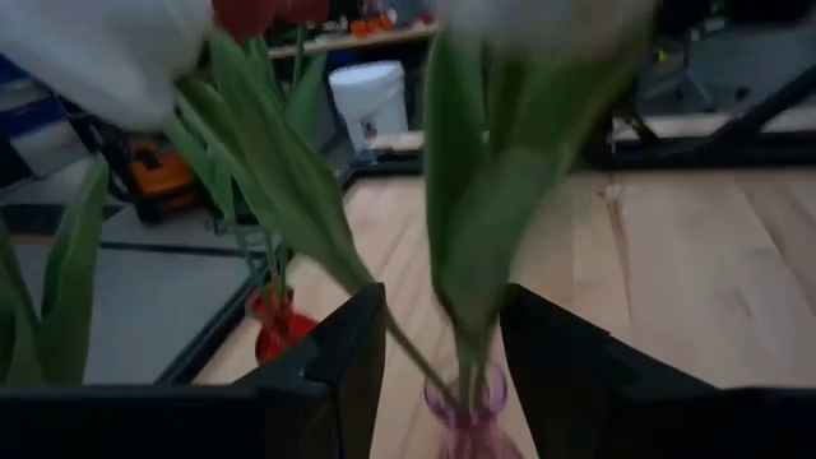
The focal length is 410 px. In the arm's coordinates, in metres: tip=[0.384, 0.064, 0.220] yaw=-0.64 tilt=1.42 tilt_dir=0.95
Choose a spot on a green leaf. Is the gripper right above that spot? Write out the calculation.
Green leaf: at (454, 154)
Spot straight below the gripper: (448, 305)
Error right in the picture: about 0.007 m
Error up in the picture: about 0.006 m
Picture right, in the arm's axes = (cos(yaw), sin(yaw)) = (cos(-0.64), sin(-0.64)) = (0.802, -0.597)
Picture up, in the arm's axes = (-sin(yaw), cos(yaw)) = (0.597, 0.802)
Move = error right * picture right + error up * picture up = 0.007 * (0.802, -0.597) + 0.006 * (0.597, 0.802) = (0.009, 0.001) m
Target = tip + move = (0.384, 0.064) + (0.009, 0.001) = (0.393, 0.065) m
Distance to move = sqrt(0.009^2 + 0.001^2) = 0.009 m
Lined up (within 0.02 m)? 0.009 < 0.02, so yes
